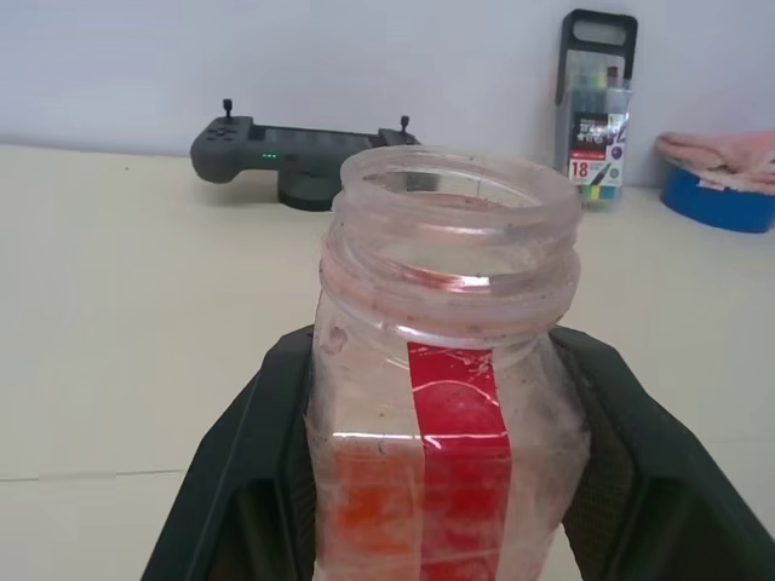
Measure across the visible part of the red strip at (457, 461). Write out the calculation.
True size ~ 1.1 cm
Edge pixels: (425, 463), (509, 458)
Apparent size = sqrt((509 - 425)**2 + (463 - 458)**2) = 84 px
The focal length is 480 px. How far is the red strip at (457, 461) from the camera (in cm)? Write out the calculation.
Depth = focal length * true size / apparent size = 480 * 1.1 / 84 = 6.3 cm
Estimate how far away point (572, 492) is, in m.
0.070
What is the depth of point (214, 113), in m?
0.492
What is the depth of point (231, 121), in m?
0.437
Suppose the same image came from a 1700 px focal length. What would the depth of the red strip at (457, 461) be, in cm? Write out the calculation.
Depth = focal length * true size / apparent size = 1700 * 1.1 / 84 = 22.3 cm
